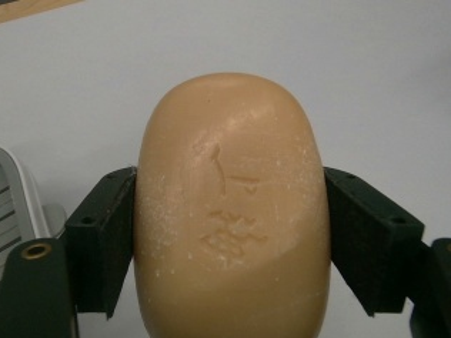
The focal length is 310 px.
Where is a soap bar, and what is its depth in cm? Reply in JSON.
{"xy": [230, 220], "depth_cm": 7.4}
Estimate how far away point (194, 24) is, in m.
0.323
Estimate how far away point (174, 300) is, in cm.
7.2
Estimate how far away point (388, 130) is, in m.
0.251
